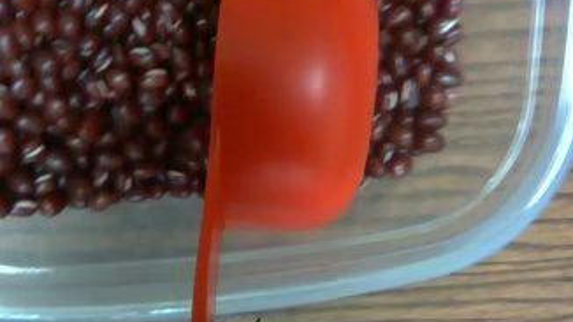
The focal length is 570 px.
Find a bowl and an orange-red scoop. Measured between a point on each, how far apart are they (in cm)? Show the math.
Bowl: at (81, 266), depth ≈ 18.7 cm
Orange-red scoop: at (297, 21), depth ≈ 10.6 cm
Offset across the image ≈ 8.3 cm
Depth offset = 18.7 − 10.6 = 8.1 cm
Distance = √(offset across the image² + depth offset²) = √(8.3² + 8.1²) = 11.6 cm
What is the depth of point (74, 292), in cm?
18.5
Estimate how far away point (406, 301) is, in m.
0.211
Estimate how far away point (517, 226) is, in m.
0.126
